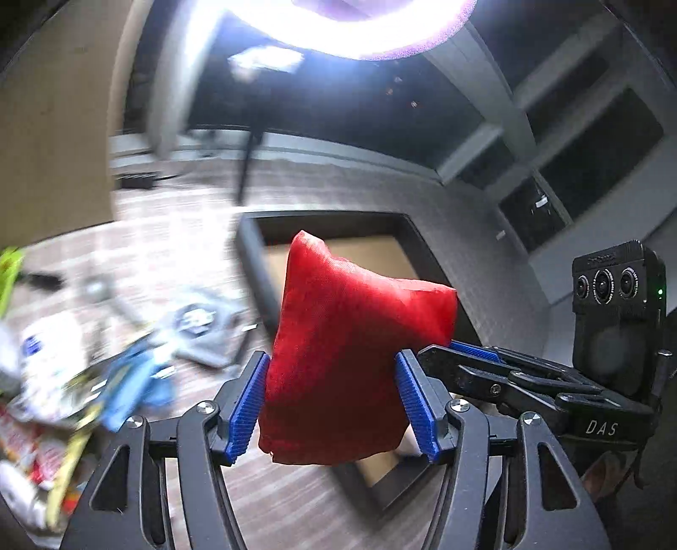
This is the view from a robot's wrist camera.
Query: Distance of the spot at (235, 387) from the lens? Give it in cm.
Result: The camera is 8.6cm from the spot at (235, 387).
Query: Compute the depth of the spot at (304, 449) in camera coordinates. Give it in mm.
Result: Roughly 116mm from the viewpoint.
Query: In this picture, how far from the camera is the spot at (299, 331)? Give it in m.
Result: Around 0.107m.
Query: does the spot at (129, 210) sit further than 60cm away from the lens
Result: No
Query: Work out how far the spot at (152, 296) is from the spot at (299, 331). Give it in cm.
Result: Roughly 19.7cm in a straight line.
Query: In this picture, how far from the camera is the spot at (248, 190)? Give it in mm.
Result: Around 349mm.
